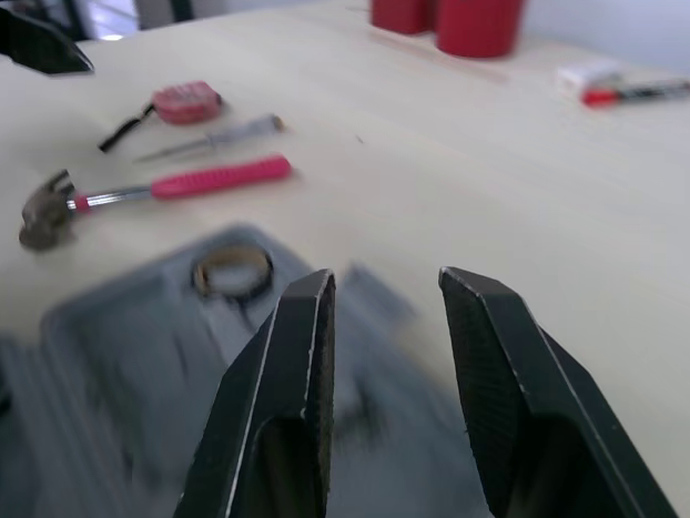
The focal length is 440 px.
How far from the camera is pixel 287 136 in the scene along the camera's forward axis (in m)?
0.384

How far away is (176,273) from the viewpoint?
0.242m

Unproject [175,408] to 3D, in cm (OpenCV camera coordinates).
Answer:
(-7.2, 6.4, 18.6)

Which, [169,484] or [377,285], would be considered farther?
[377,285]

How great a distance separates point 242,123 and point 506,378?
38.7cm

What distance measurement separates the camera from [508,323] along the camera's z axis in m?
0.070

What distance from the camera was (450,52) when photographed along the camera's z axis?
55.6 centimetres

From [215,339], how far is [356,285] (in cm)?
7.5

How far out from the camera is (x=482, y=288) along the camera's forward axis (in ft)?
0.263

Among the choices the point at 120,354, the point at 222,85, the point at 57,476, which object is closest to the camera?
the point at 57,476

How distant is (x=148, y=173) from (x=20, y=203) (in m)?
0.087

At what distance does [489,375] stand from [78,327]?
21.3 centimetres

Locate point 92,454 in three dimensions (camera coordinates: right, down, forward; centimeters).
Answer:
(-9.4, 7.3, 16.1)

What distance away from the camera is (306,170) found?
34.2 centimetres

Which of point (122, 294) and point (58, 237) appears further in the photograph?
point (58, 237)

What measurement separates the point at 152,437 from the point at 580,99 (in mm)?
498

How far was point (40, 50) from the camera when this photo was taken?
26.0 cm

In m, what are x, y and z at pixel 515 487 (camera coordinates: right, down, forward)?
(0.025, 0.033, 0.063)

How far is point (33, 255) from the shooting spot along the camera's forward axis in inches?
10.56

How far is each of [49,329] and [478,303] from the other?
20.9 centimetres

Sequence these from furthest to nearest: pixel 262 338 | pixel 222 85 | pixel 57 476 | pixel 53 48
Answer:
1. pixel 222 85
2. pixel 53 48
3. pixel 57 476
4. pixel 262 338

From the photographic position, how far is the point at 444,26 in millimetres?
548

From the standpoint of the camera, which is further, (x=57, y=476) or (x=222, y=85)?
(x=222, y=85)
